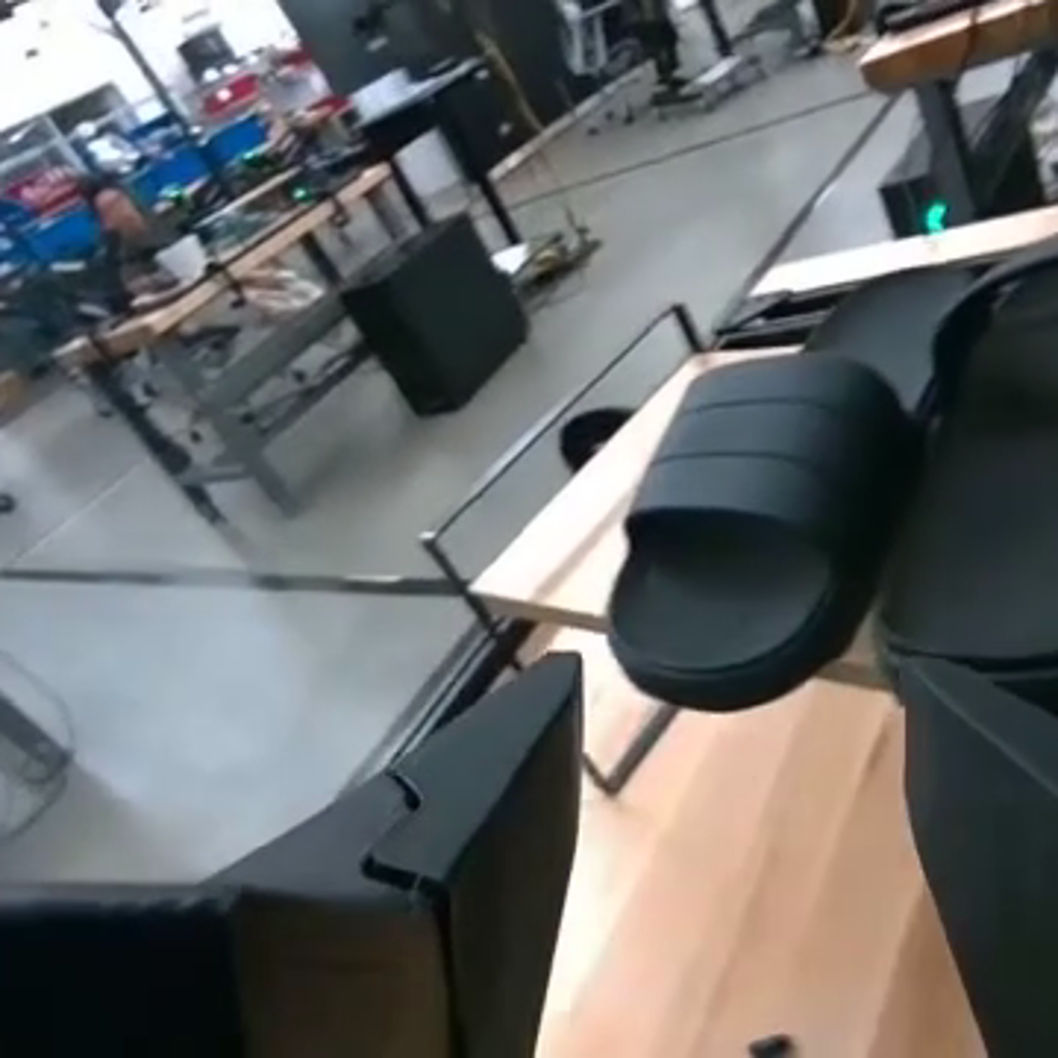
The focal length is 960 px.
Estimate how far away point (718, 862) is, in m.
0.449
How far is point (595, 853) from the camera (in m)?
0.486
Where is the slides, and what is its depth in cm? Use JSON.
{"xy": [753, 530], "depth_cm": 31.2}
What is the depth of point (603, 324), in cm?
403.4
